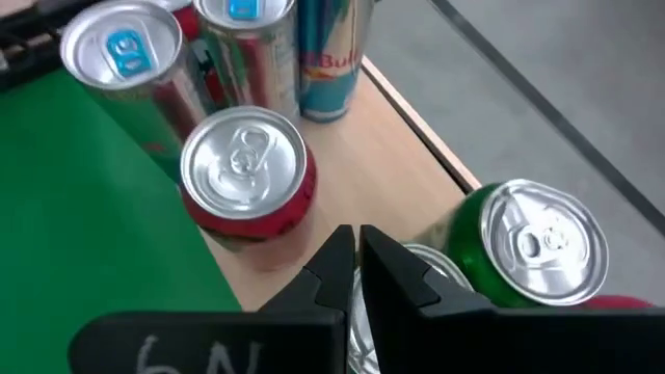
If the two objects switched spots, which would shift left in the camera's view, the green can located at [527, 247] or the red can located at [247, 177]? Format: JSON
=> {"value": "the green can"}
Scanning the image from right to left, is the green can located at [527, 247] passed before the red can located at [247, 177]? Format: JSON
=> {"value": "yes"}
